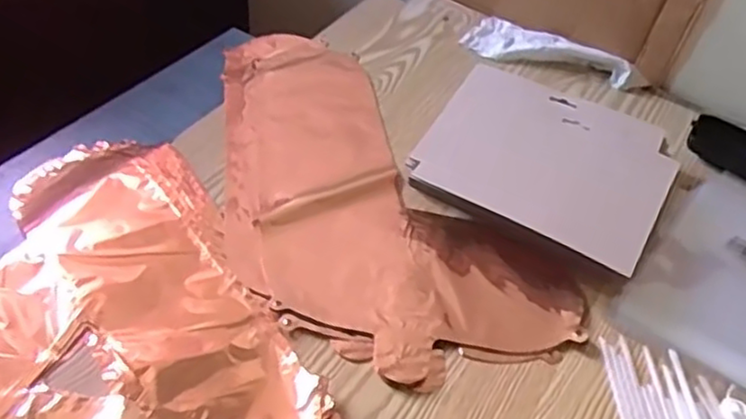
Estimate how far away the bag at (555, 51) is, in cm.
77.4
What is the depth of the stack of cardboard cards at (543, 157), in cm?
63.0
